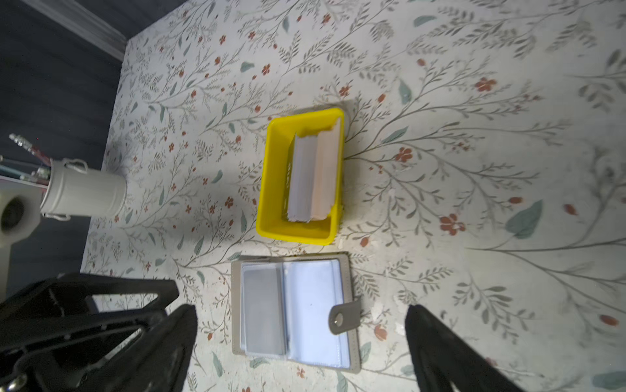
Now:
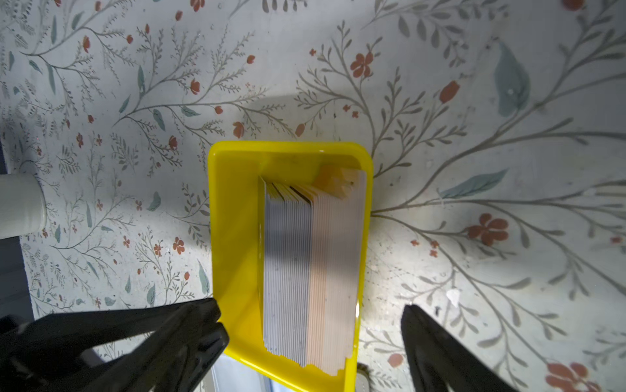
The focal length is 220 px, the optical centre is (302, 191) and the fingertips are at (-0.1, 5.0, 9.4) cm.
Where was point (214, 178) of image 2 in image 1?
[269, 138]
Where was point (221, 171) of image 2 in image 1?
[274, 133]
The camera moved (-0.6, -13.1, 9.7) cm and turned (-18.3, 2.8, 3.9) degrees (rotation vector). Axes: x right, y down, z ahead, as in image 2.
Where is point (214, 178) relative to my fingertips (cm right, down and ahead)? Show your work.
Same point in image 1: (269, 138)
Lens distortion: small
With the camera's turn undone = (269, 138) rotated by (18.3, -2.8, -3.9) degrees = (246, 57)
Parallax in y = 57 − 178 = -121 px
Pixels from centre = 57 − 191 = -134 px
Depth = (focal length × move down − pixels from centre × move ahead) ÷ parallax = (220 × (-13.1) − (-134) × 9.7) ÷ (-121) = (-2882 − (-1299.8)) ÷ (-121) = -1582.2 ÷ (-121) = 13.1 cm
Right of the camera = (x − centre x) × depth ÷ focal length = (214 − 302) × 13.1 ÷ 220 = -5.2 cm
Down from the camera = (y − centre y) × depth ÷ focal length = (178 − 191) × 13.1 ÷ 220 = -0.8 cm
Offset = (right, down, depth) − fingertips = (-5.2, -0.8, 13.1) − (-0.1, 5.0, 9.4) = (-5.1, -5.8, 3.7) cm
Would the fingertips close on that exact spot? no
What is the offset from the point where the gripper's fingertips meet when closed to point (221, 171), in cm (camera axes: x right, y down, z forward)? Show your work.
Same point in image 1: (274, 133)
Lens distortion: small
With the camera's turn undone = (274, 133) rotated by (18.3, -2.8, -3.9) degrees = (251, 50)
Parallax in y = 50 − 171 = -121 px
Pixels from centre = 50 − 191 = -141 px
Depth = (focal length × move down − pixels from centre × move ahead) ÷ parallax = (220 × (-13.1) − (-141) × 9.7) ÷ (-121) = (-2882 − (-1367.7)) ÷ (-121) = -1514.3 ÷ (-121) = 12.5 cm
Right of the camera = (x − centre x) × depth ÷ focal length = (221 − 302) × 12.5 ÷ 220 = -4.6 cm
Down from the camera = (y − centre y) × depth ÷ focal length = (171 − 191) × 12.5 ÷ 220 = -1.1 cm
Offset = (right, down, depth) − fingertips = (-4.6, -1.1, 12.5) − (-0.1, 5.0, 9.4) = (-4.5, -6.1, 3.1) cm
Would the fingertips close on that exact spot? no
